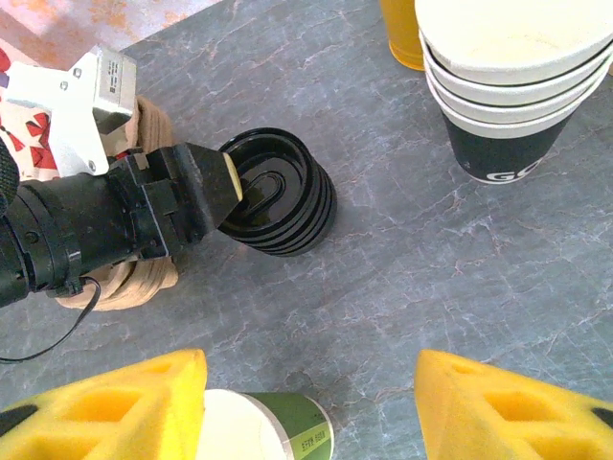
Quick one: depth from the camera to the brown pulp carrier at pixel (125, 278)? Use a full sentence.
Seen from the camera, the brown pulp carrier at pixel (125, 278) lies at a depth of 31.1 centimeters.

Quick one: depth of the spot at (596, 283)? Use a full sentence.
Seen from the camera, the spot at (596, 283) lies at a depth of 24.6 centimeters.

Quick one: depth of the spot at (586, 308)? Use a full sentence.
Seen from the camera, the spot at (586, 308) lies at a depth of 24.4 centimeters.

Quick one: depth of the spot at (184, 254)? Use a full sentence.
Seen from the camera, the spot at (184, 254) lies at a depth of 38.6 centimeters.

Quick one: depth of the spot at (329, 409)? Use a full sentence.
Seen from the camera, the spot at (329, 409) lies at a depth of 28.9 centimeters.

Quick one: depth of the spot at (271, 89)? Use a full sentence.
Seen from the camera, the spot at (271, 89) lies at a depth of 40.7 centimeters.

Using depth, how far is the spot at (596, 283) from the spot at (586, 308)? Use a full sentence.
Measured point to point, the spot at (596, 283) and the spot at (586, 308) are 1.8 centimeters apart.

